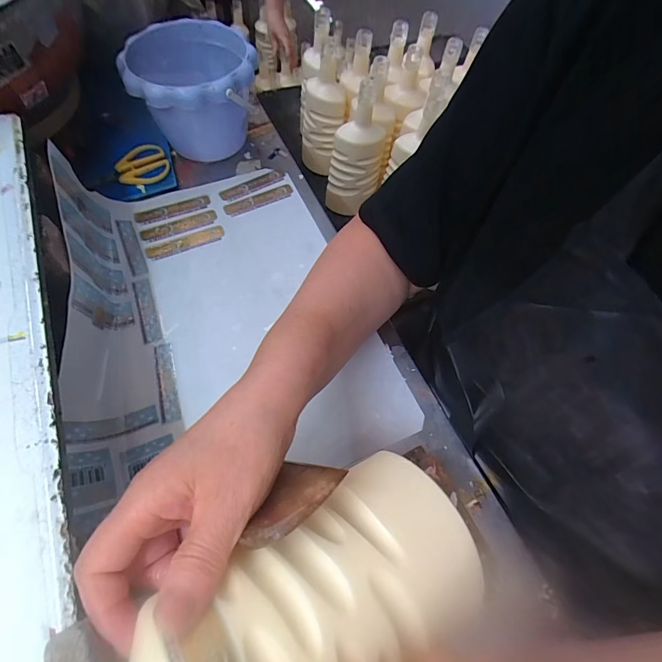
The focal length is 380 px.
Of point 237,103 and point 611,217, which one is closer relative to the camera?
point 611,217

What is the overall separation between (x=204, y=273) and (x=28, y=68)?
0.232 metres

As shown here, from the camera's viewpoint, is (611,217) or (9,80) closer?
(611,217)

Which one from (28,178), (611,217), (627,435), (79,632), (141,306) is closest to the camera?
(79,632)

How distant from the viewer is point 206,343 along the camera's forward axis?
0.395 metres

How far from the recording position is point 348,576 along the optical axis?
0.628ft

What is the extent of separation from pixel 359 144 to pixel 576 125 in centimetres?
54.3

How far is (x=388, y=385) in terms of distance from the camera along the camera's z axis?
1.266ft

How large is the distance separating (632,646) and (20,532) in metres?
0.347

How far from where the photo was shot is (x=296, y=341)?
241 mm

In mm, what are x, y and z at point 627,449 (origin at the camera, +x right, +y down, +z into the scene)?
(170, 68, 217)

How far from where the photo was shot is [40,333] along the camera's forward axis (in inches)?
10.04

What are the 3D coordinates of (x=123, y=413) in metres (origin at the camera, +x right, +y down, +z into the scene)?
(-0.194, 0.077, 0.354)

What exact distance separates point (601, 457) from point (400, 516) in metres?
0.129

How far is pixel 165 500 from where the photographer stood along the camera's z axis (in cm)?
18.4

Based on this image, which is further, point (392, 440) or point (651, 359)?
point (392, 440)

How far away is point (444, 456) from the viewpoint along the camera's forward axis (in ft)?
1.163

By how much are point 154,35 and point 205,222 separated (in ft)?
0.742

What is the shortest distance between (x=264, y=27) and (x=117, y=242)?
2313mm

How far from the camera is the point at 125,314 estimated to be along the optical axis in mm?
405

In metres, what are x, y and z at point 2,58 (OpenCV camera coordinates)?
(-0.280, -0.233, 0.322)

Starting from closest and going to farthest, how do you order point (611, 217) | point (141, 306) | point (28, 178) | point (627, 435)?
point (611, 217) < point (627, 435) < point (28, 178) < point (141, 306)

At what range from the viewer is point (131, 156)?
0.489 meters
